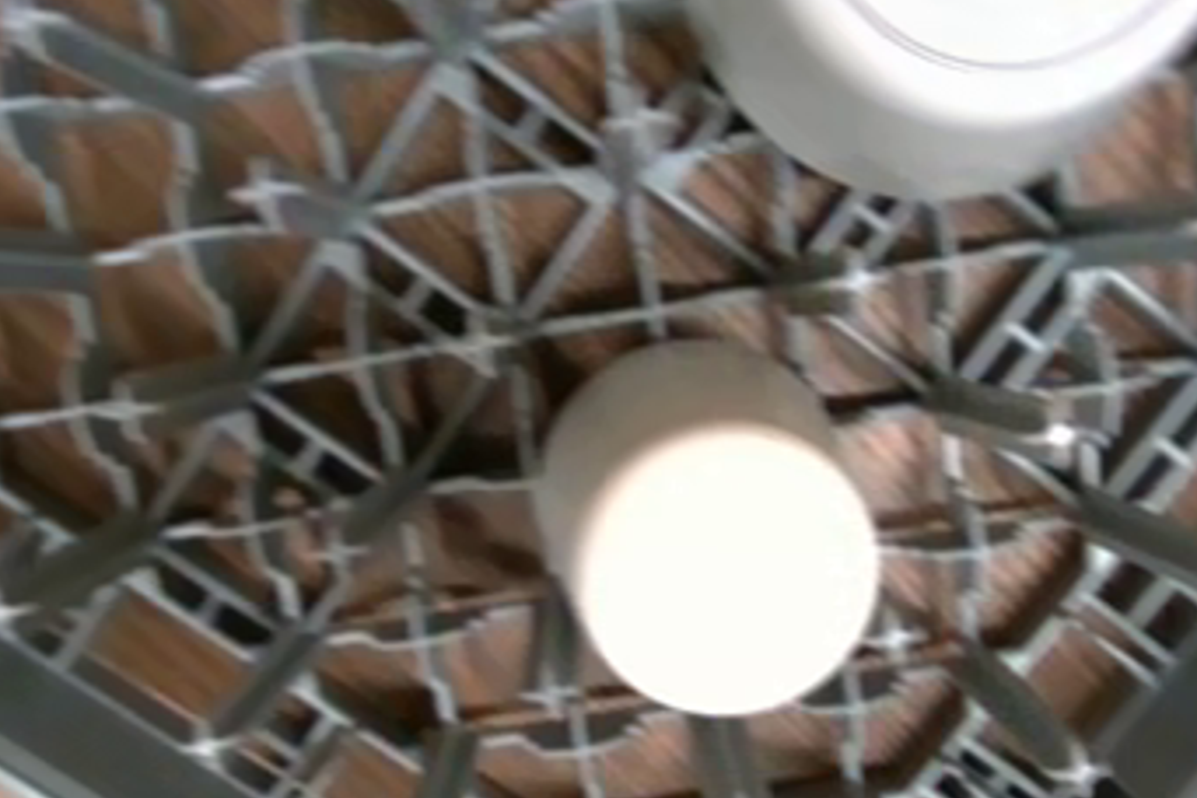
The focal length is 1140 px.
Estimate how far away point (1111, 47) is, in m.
0.212
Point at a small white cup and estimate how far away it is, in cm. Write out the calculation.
Pixel: (701, 512)
Edge pixels: (569, 590), (845, 469)
Size in the image = √((845 - 569)² + (590 - 469)²) = 301 px
Physical size ≈ 5.5 cm
Depth = focal length · physical size / size in the image = 1140 · 5.5 / 301 = 20.8 cm
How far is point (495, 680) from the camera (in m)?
0.334
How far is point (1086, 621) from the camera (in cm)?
32.5
